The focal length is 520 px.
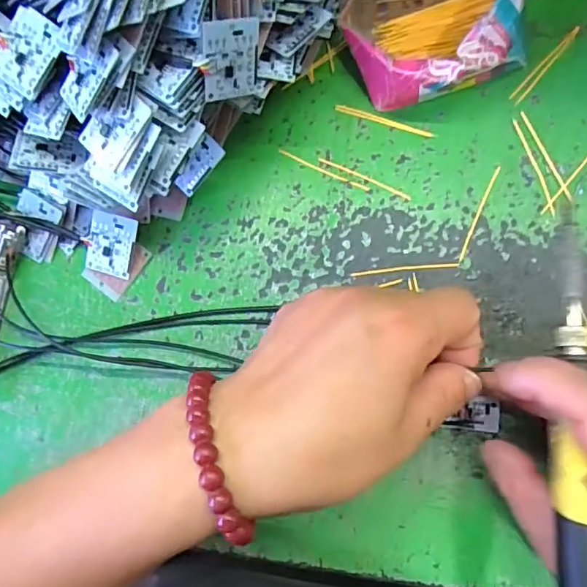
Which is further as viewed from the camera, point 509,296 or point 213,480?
point 509,296

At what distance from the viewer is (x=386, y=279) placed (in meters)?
0.265

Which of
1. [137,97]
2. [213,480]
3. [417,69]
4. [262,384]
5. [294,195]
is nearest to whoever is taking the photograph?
[213,480]

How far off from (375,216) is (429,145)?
0.155 ft

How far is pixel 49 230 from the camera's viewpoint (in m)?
0.280

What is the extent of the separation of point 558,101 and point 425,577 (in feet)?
0.803

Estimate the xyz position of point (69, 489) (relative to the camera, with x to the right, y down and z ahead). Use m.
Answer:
(-0.083, 0.073, 0.194)

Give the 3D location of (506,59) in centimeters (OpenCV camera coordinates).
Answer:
(10.3, -11.3, 25.2)

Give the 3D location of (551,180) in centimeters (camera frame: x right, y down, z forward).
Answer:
(13.0, -5.7, 26.3)

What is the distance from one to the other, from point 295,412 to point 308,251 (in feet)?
0.374

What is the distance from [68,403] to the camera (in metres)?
0.271

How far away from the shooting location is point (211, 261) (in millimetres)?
276

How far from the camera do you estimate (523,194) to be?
264mm

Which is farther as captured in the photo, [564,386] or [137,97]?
[137,97]

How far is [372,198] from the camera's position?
272mm

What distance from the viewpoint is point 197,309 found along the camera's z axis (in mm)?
274

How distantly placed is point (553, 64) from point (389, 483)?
0.230 metres

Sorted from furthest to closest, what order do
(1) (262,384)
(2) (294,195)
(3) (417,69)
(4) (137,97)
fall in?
(2) (294,195)
(3) (417,69)
(4) (137,97)
(1) (262,384)

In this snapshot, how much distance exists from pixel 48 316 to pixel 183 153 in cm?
12.1

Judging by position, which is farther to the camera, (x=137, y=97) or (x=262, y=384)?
(x=137, y=97)

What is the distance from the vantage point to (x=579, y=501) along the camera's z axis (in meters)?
0.181

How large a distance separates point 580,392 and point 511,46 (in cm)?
17.0

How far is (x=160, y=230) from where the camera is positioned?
28.1 centimetres
